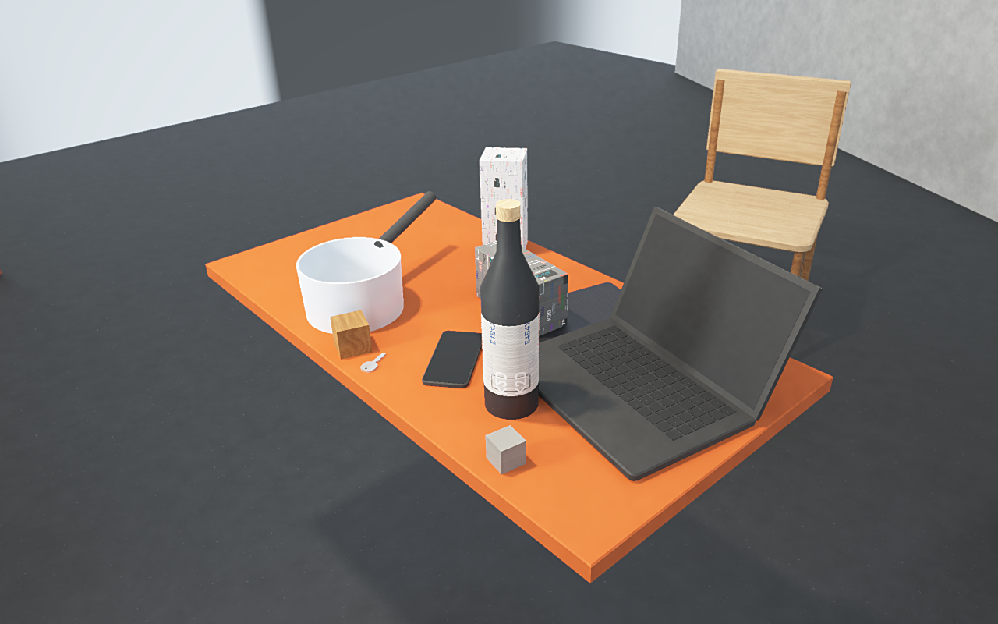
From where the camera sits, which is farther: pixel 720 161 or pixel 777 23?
pixel 777 23

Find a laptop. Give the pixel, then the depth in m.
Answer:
[677, 349], 1.146 m

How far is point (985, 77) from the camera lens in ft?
11.336

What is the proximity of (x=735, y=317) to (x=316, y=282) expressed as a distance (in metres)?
0.634

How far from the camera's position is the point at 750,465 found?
7.124 feet

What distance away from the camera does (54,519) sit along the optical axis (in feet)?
6.721

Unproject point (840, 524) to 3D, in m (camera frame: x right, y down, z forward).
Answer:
(0.867, 0.540, 1.975)

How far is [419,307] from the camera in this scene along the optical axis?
1.332 metres

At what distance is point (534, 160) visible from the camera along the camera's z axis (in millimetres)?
4363

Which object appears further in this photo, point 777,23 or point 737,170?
point 777,23

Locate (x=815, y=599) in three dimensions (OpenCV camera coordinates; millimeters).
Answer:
(724, 658, 1780)

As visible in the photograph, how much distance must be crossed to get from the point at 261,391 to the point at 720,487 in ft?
4.745

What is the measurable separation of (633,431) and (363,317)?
45.8cm

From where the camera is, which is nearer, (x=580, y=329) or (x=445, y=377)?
(x=445, y=377)

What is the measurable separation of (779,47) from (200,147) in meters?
3.578

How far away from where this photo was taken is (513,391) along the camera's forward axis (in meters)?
1.039

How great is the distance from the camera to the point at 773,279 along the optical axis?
102.8 cm

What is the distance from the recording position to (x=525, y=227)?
1.505 m
